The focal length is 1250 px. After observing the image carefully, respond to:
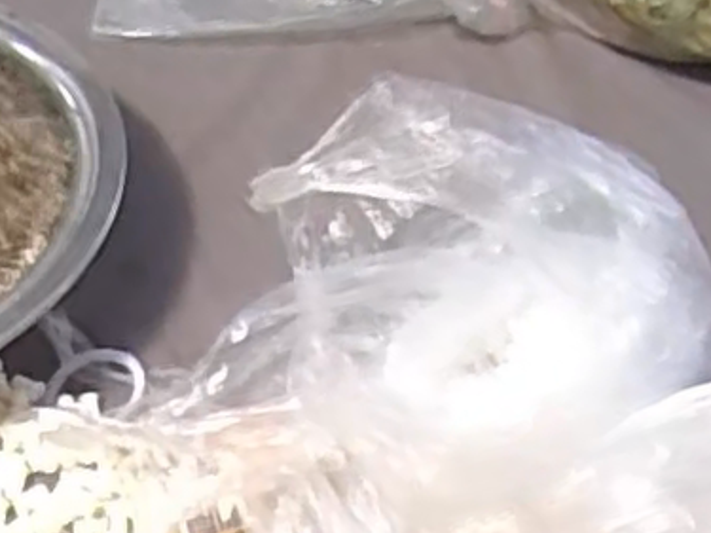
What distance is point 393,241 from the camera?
0.610m

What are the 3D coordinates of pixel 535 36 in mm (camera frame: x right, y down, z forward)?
(128, -164, 889)

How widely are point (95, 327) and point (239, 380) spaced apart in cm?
14.0

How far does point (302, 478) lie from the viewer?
1.684 ft

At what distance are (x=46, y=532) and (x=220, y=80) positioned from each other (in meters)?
0.355

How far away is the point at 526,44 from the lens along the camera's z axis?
88.9 centimetres

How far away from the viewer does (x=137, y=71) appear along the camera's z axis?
821mm

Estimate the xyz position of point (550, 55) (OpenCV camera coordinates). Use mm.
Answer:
(139, -150, 892)

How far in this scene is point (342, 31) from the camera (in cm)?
85.8

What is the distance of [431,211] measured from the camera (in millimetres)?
614

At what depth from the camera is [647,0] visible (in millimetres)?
843

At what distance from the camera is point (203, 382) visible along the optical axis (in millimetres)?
554

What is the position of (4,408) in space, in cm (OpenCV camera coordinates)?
(-17.7, 7.2, 62.8)

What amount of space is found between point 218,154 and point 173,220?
10.0 centimetres

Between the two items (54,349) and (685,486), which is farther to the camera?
(54,349)

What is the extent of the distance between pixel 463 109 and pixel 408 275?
0.086 m

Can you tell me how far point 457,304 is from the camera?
639mm

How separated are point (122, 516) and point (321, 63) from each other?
379 millimetres

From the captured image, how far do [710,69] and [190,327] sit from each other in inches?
16.99
